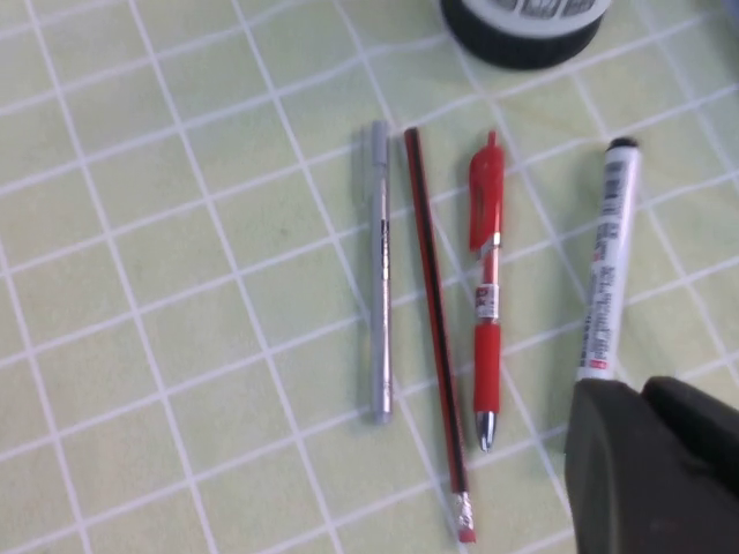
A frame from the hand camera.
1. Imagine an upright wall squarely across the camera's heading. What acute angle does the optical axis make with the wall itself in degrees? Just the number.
15
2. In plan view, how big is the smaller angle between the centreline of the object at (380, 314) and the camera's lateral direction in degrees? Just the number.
90
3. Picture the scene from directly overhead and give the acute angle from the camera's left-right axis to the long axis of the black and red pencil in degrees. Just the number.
84
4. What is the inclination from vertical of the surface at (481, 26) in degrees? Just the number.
0
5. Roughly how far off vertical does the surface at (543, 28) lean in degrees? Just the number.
7
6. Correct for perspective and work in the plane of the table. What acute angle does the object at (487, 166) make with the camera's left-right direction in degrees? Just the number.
88
